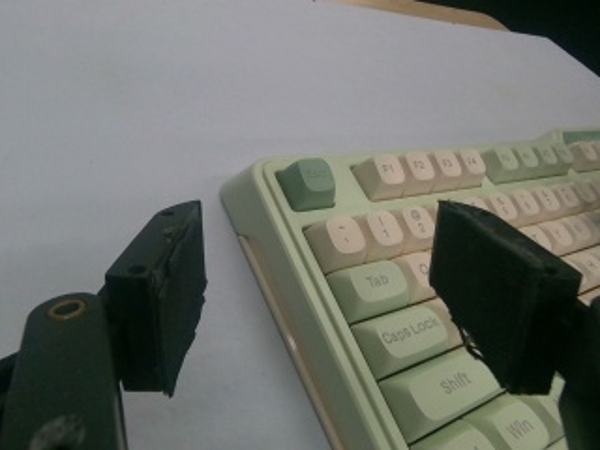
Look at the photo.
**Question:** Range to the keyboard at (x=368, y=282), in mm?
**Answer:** 139 millimeters

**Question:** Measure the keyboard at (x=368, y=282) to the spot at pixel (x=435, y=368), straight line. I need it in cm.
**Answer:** 3.4 centimeters

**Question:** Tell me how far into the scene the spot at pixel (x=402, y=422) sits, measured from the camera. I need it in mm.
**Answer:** 119 millimeters

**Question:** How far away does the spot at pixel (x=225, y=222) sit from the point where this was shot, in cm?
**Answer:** 17.6 centimeters

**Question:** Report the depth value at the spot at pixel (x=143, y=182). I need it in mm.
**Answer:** 173 millimeters

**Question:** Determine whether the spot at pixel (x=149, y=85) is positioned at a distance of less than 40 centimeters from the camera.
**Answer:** yes

